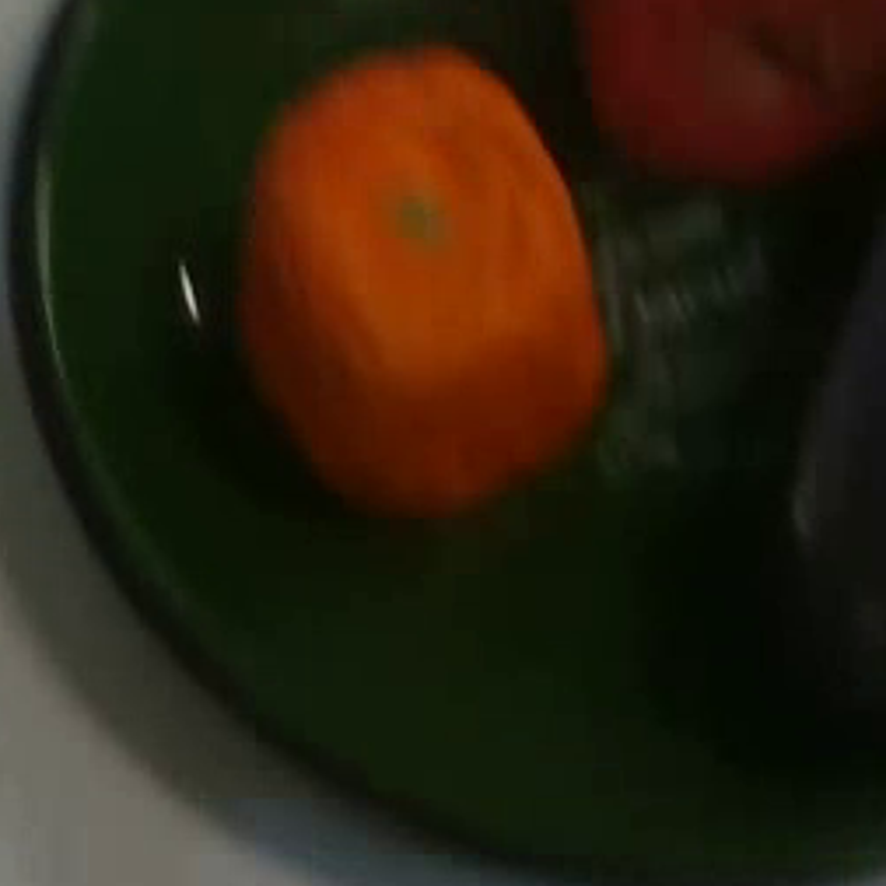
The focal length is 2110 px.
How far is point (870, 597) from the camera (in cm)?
32.2
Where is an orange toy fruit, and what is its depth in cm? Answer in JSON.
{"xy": [418, 323], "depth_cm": 32.5}
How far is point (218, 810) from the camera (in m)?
0.35
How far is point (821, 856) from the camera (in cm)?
32.5
